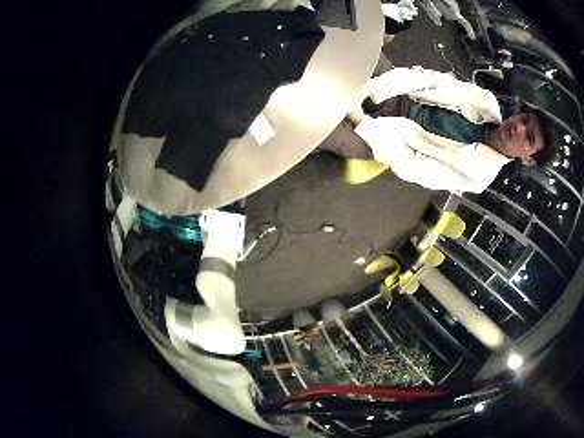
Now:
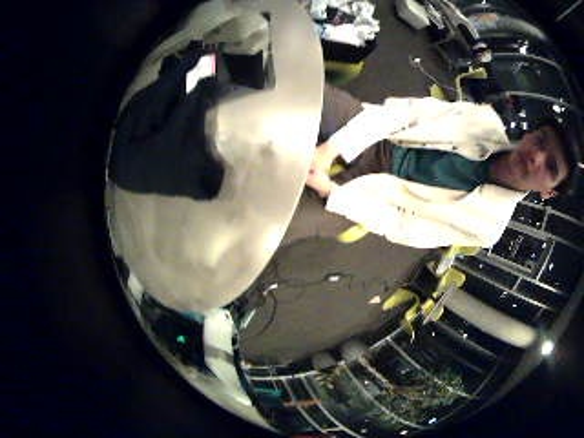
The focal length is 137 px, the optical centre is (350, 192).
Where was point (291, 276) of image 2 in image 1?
[289, 221]
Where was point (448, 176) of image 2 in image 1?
[452, 130]
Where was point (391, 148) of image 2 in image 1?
[410, 103]
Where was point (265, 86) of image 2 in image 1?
[350, 27]
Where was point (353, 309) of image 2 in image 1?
[339, 266]
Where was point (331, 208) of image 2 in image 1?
[358, 132]
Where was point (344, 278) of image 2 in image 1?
[336, 231]
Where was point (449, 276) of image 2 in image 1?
[430, 253]
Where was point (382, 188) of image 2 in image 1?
[401, 128]
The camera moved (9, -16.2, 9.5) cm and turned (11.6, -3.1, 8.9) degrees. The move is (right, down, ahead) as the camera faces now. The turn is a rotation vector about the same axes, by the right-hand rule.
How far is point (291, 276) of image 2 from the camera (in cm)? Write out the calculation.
Same point in image 1: (289, 221)
Lens distortion: too large to triangulate
Estimated depth ~ 103.2 cm
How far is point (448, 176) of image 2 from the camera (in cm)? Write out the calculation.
Same point in image 1: (452, 130)
Lens distortion: too large to triangulate
Estimated depth ~ 34.3 cm
